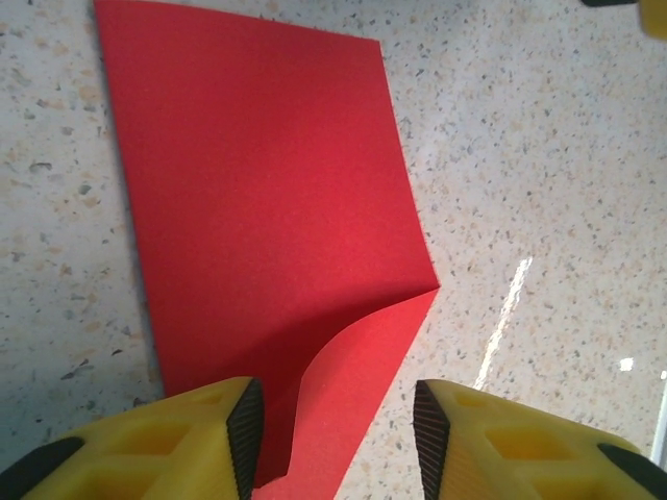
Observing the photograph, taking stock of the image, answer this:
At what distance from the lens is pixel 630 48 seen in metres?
0.248

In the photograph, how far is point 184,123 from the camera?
4.60 inches

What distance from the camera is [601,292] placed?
207mm

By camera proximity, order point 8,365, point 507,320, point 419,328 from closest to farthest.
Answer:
1. point 8,365
2. point 419,328
3. point 507,320

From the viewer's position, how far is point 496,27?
0.619 feet

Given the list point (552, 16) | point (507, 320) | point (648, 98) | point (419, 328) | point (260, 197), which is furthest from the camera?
point (648, 98)

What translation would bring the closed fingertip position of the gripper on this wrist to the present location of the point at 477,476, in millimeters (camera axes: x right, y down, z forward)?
(20, -1, -34)

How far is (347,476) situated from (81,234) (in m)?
0.107

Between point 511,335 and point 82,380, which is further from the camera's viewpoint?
point 511,335

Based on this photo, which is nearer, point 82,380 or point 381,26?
point 82,380

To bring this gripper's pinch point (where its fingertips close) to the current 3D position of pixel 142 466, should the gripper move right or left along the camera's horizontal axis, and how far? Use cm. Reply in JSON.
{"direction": "left", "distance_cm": 2.9}

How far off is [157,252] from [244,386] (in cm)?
4.7

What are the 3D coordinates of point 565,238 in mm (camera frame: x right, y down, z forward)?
(113, -6, 197)

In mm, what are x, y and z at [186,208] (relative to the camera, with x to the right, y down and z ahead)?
(-42, -11, 114)

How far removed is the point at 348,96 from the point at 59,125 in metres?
0.089

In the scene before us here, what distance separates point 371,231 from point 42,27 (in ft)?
0.354

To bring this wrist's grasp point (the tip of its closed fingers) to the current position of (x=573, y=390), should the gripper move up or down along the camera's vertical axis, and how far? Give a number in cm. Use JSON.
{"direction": "down", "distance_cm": 3.2}

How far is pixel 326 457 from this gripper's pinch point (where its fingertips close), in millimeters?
44

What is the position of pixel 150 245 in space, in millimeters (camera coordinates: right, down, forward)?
(-49, -1, 109)

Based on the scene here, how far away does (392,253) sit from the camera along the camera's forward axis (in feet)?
0.468

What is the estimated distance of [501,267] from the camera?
17.4cm

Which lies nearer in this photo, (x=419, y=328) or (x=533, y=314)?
(x=419, y=328)

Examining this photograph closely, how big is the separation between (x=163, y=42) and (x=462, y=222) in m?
0.123

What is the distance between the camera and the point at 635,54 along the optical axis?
250mm

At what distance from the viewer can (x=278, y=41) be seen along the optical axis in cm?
13.4

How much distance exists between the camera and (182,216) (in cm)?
11.4

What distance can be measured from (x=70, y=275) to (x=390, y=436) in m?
0.110
